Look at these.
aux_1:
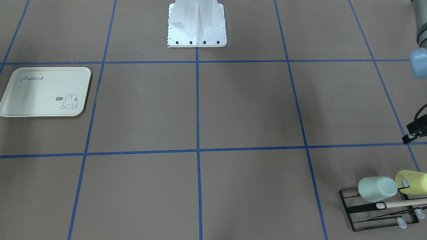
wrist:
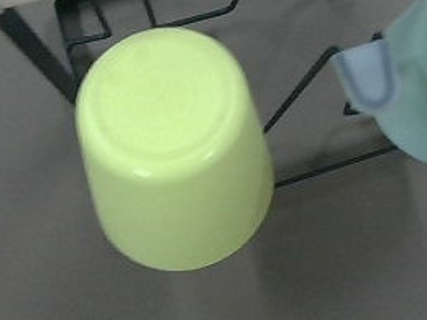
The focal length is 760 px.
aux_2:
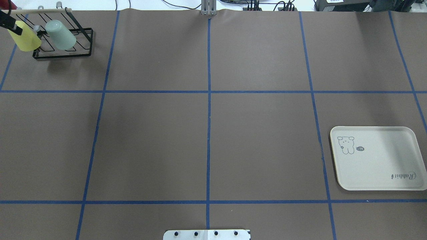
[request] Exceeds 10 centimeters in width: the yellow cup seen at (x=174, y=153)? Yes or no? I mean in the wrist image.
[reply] no
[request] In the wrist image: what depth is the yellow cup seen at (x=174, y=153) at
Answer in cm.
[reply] ~24.7 centimeters
